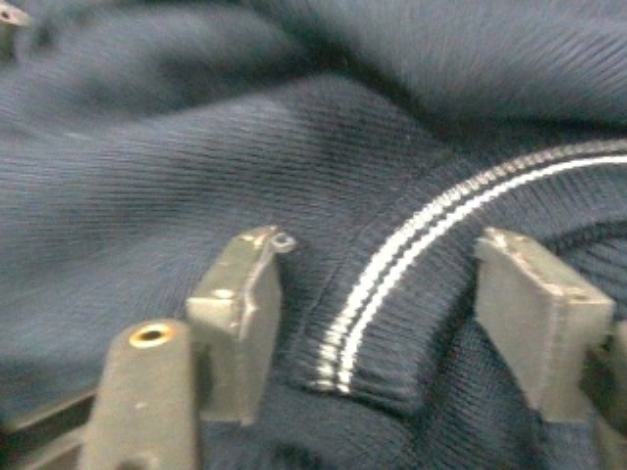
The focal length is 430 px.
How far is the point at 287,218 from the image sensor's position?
0.400 feet

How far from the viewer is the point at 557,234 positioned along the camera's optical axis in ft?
0.312

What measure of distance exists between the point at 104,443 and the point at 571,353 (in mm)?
71

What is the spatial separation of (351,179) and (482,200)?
36 mm

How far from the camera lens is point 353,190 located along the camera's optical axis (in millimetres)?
119

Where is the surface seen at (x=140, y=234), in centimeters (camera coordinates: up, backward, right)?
(0.0, -13.3, -5.2)

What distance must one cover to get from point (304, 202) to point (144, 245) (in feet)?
0.171

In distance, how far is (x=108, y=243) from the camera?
0.135m

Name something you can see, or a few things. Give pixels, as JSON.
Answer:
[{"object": "ribbed striped hem", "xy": [390, 294]}]

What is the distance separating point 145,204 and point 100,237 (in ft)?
0.063

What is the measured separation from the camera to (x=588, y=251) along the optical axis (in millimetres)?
99

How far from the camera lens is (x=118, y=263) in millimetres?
134

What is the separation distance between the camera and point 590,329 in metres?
0.068

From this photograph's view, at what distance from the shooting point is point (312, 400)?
0.106 meters

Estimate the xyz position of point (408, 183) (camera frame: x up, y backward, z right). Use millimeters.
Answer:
(14, -117, 27)
